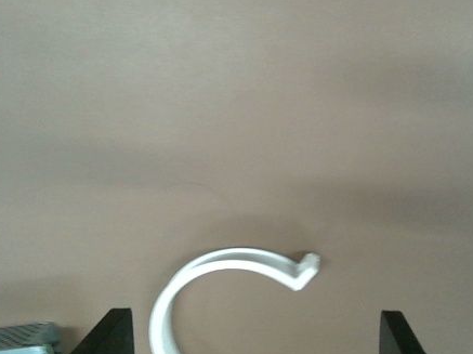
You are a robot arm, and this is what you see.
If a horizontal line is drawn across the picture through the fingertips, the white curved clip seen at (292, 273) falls above it.
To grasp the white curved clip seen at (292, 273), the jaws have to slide right.
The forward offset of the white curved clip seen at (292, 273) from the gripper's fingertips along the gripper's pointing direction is 18 cm.
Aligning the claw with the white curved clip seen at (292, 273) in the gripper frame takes 2 cm right and 4 cm down.
